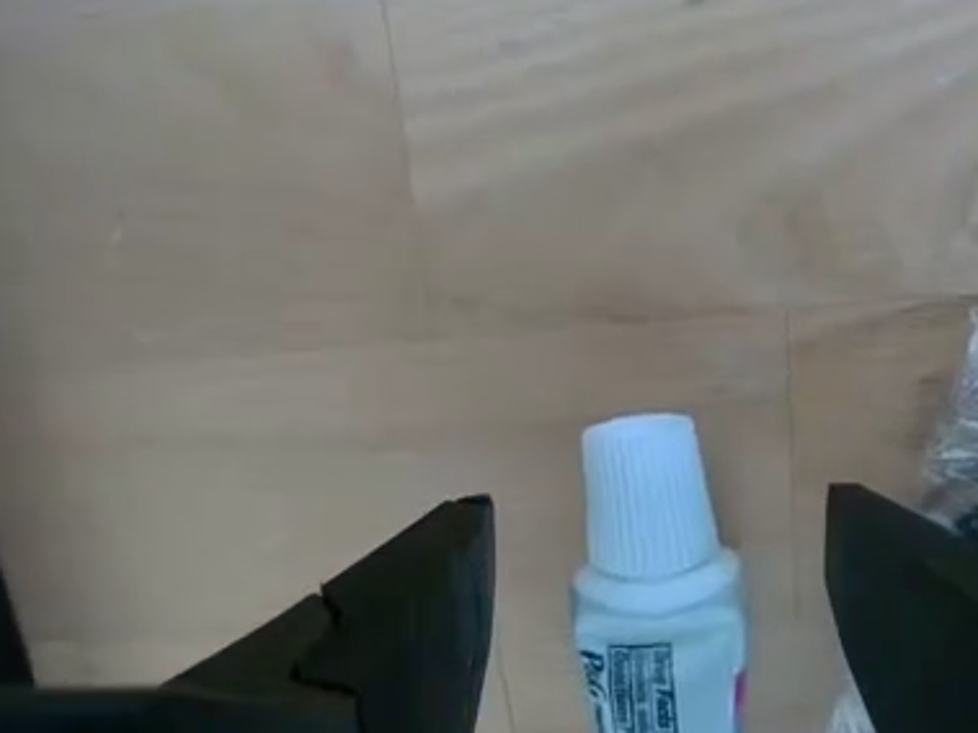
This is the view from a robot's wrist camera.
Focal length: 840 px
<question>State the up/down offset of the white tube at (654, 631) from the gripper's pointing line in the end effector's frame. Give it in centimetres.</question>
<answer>down by 0.9</answer>
